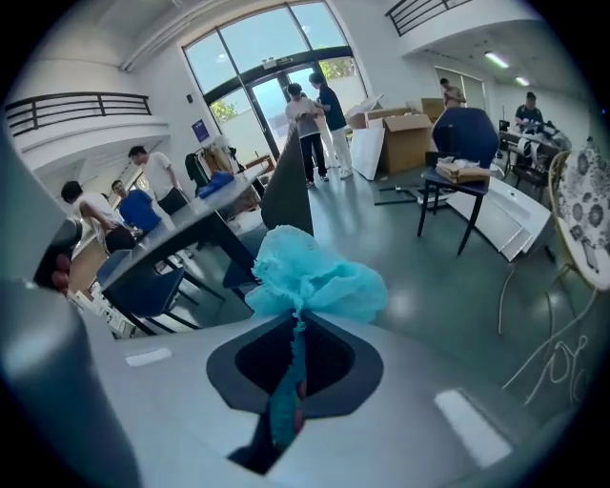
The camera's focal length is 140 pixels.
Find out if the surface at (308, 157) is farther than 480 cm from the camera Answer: no
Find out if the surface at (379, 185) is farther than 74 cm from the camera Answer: yes
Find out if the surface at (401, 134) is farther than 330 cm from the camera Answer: no
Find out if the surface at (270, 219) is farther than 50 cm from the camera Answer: no
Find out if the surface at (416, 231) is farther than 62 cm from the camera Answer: yes
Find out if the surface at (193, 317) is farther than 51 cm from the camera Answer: yes
